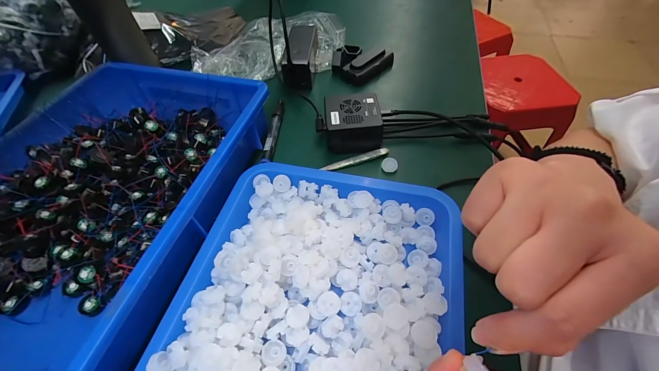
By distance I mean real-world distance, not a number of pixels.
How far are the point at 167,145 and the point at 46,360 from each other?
0.245 metres

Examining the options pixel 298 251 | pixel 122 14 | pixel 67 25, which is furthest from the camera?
pixel 67 25

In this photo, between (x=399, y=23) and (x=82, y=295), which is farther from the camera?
(x=399, y=23)

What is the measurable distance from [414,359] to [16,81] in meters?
0.776

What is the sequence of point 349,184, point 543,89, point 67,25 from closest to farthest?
point 349,184
point 67,25
point 543,89

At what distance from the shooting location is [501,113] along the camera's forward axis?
848 millimetres

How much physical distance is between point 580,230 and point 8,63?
0.823 m

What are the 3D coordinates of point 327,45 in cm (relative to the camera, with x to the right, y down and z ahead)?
(-0.4, -27.7, 56.4)

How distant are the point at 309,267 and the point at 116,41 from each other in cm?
46.4

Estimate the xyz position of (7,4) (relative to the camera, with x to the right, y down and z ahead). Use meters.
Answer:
(-0.559, -0.314, 0.494)

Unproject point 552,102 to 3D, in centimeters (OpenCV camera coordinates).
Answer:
(67.9, -25.2, 86.6)

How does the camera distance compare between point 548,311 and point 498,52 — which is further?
point 498,52

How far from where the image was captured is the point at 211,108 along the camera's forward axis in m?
0.439

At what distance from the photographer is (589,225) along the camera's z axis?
11.3 centimetres

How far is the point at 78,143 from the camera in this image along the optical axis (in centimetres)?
34.7

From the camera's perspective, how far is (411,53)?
550 mm

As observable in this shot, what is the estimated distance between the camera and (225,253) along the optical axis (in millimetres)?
285

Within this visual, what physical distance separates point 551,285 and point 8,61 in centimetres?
81.8

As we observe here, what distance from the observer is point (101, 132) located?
381 millimetres

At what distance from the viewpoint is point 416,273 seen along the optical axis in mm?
286

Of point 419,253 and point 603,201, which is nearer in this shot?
point 603,201

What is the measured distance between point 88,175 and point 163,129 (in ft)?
0.327

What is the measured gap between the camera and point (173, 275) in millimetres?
300
